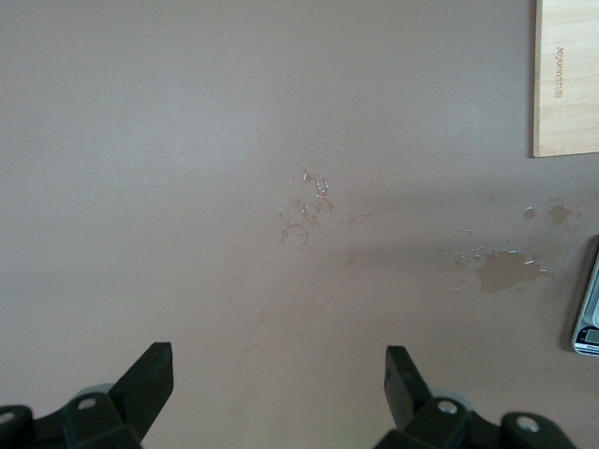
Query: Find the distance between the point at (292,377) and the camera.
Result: 24.8 inches.
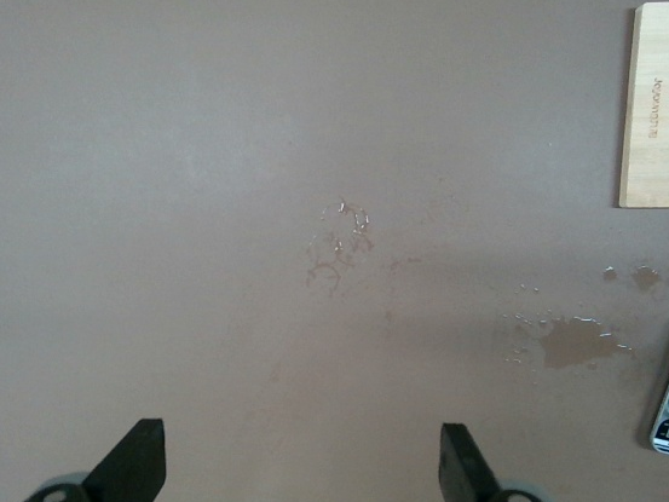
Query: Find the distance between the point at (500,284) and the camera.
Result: 24.2 inches.
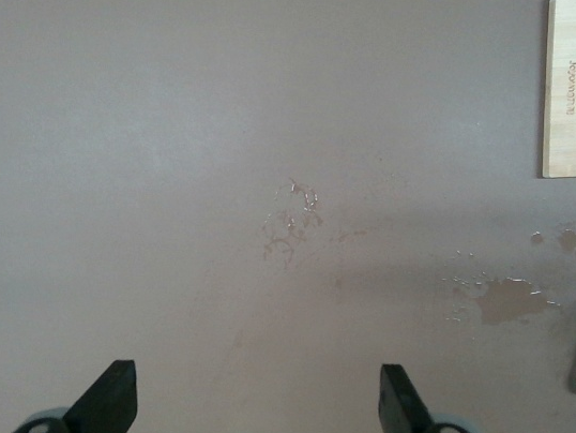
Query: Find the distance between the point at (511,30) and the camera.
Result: 22.4 inches.
